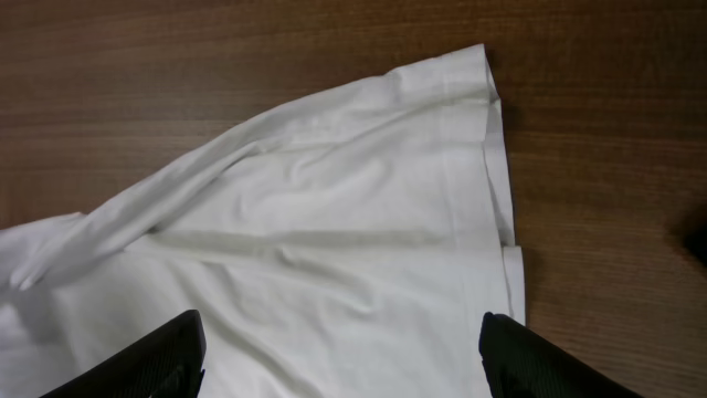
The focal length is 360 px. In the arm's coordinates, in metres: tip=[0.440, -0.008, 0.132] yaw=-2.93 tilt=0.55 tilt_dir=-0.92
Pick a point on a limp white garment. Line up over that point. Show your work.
Limp white garment: pixel (320, 230)
Spot straight below the gripper: (406, 266)
Offset right in the image ≈ -0.059 m
Offset up in the image ≈ 0.022 m
Image right, in the arm's axes = (cos(yaw), sin(yaw)) = (cos(-2.93), sin(-2.93)) = (-0.978, -0.210)
Image up, in the arm's axes = (-sin(yaw), cos(yaw)) = (0.210, -0.978)
Move = offset right × image right + offset up × image up = -0.059 × (-0.978, -0.210) + 0.022 × (0.210, -0.978) = (0.062, -0.009) m
New position = tip + move = (0.440, -0.008) + (0.062, -0.009) = (0.502, -0.017) m
Length of the move = √(0.062² + (-0.009)²) = 0.063 m
Lined up before the move (within 0.02 m)? 0.063 ≥ 0.02, so no
